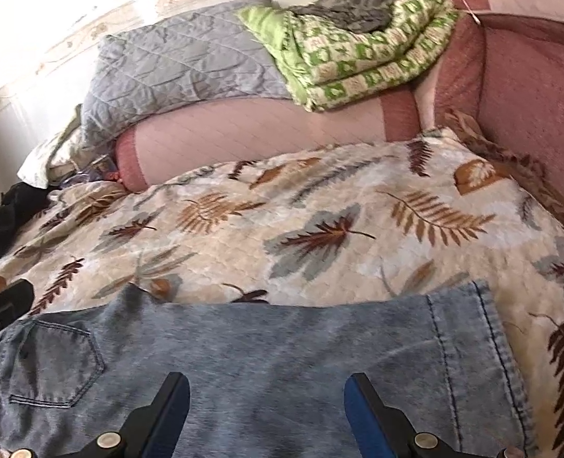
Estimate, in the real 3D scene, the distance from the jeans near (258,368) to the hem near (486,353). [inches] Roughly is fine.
8

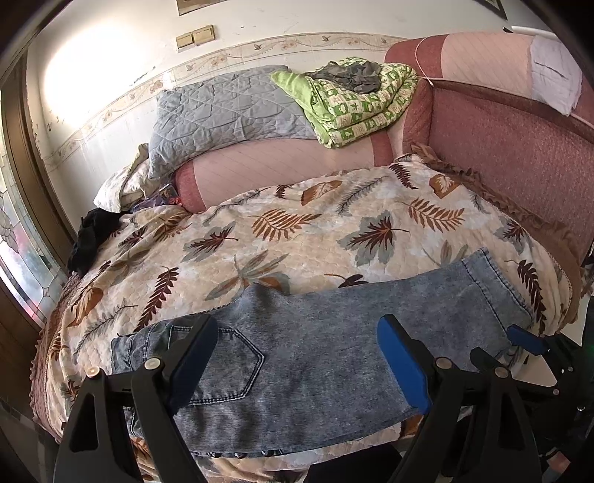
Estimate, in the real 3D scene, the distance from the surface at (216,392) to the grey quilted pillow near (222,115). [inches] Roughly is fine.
29

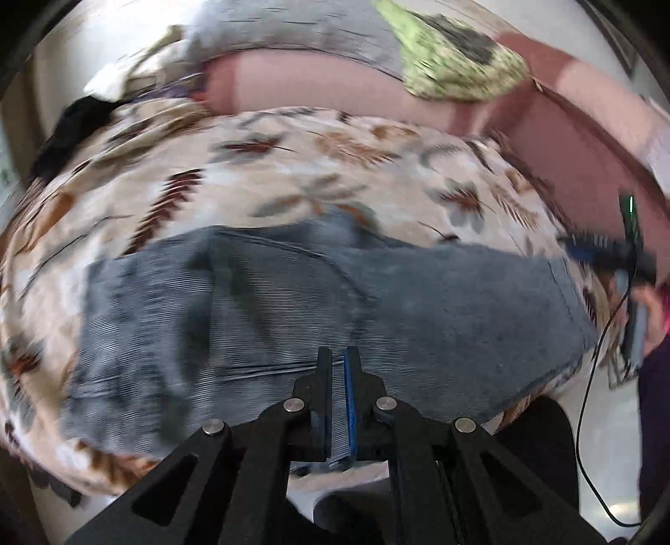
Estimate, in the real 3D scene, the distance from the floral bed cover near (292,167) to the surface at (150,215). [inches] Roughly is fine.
9

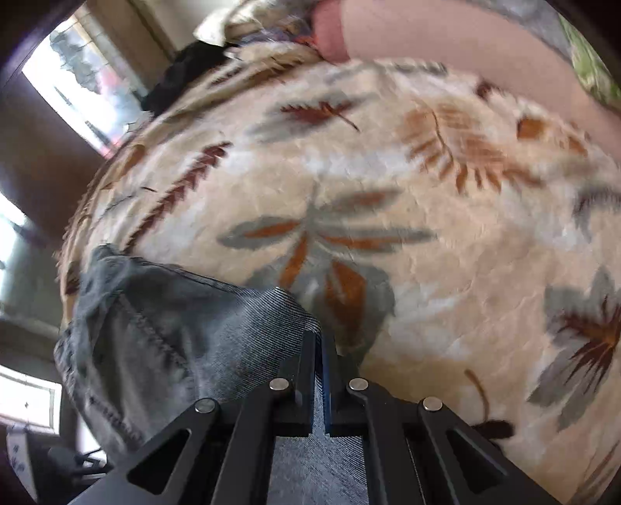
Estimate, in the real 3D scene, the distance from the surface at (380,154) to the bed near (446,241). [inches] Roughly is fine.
4

